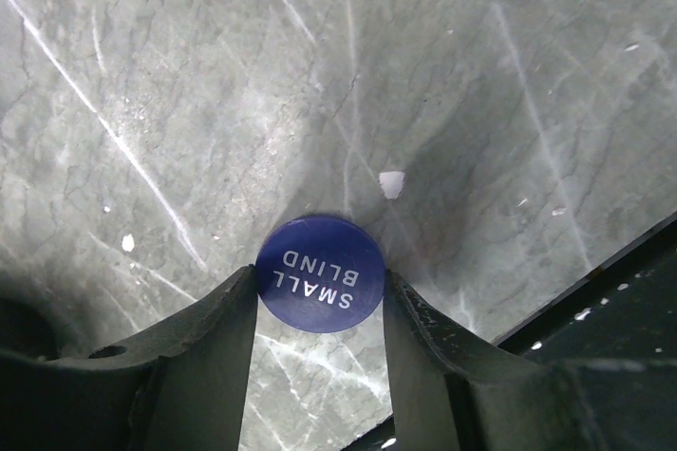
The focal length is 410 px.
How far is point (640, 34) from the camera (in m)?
0.11
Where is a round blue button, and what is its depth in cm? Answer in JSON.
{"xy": [319, 265], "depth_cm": 14.1}
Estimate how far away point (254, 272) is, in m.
0.14
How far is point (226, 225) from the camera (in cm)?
15.2
